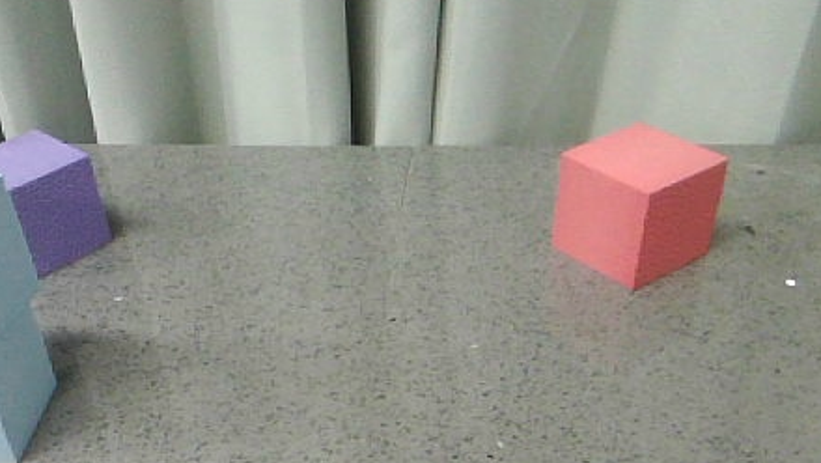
Splitting the picture with one vertical line so the red cube at (x=642, y=189) and the purple cube at (x=49, y=176) land on different sides, which side gets the red cube at (x=642, y=189): left or right? right
A vertical line sweeps across the photo from left to right. Which does it reach last, the purple cube at (x=49, y=176) or the red cube at (x=642, y=189)? the red cube
